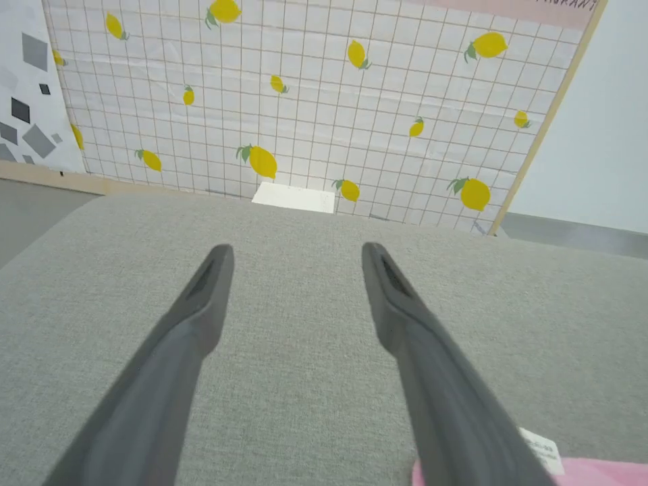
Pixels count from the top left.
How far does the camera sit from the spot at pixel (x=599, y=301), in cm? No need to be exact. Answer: roughly 37 centimeters
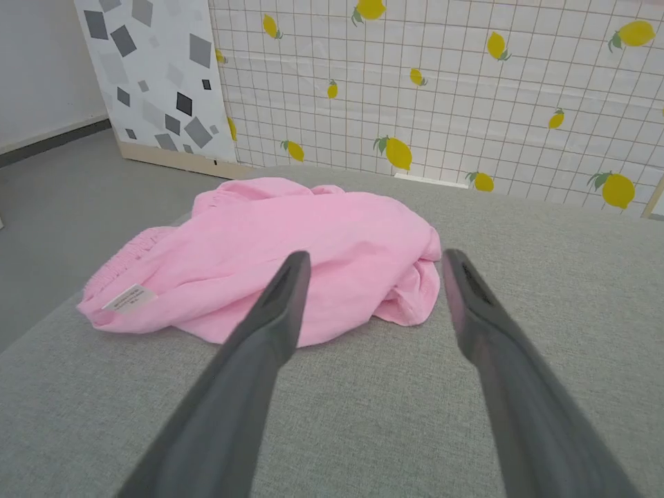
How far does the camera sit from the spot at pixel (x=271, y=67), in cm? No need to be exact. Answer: roughly 97 centimeters
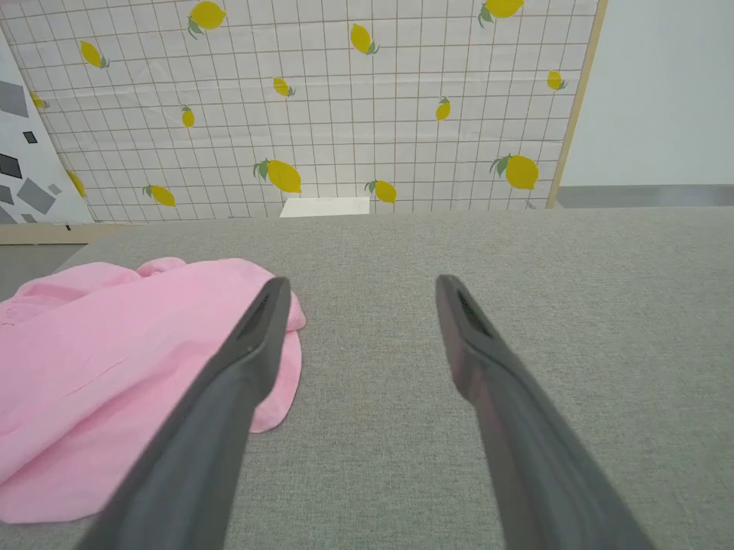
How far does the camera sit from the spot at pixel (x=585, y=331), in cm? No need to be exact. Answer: roughly 29 centimeters
